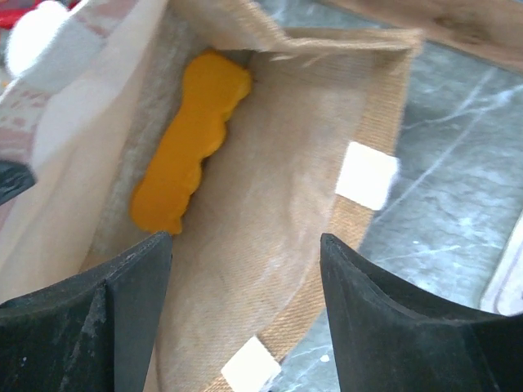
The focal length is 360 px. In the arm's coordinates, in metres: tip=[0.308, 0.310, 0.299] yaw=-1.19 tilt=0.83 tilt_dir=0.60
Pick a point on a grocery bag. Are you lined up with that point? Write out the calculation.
Grocery bag: pixel (297, 163)
Where the gripper would land, going straight down: (293, 205)
Offset right in the image ≈ 0.004 m
Offset up in the image ≈ 0.034 m
Image right, in the arm's axes = (cos(yaw), sin(yaw)) = (cos(-1.19), sin(-1.19)) = (0.372, -0.928)
Image up, in the arm's axes = (-sin(yaw), cos(yaw)) = (0.928, 0.372)
Move = offset right × image right + offset up × image up = 0.004 × (0.372, -0.928) + 0.034 × (0.928, 0.372) = (0.033, 0.009) m
Goal = tip + move = (0.308, 0.310) + (0.033, 0.009) = (0.341, 0.319) m
Length of the move = √(0.033² + 0.009²) = 0.034 m
Lined up (within 0.02 m)? 0.034 ≥ 0.02, so no
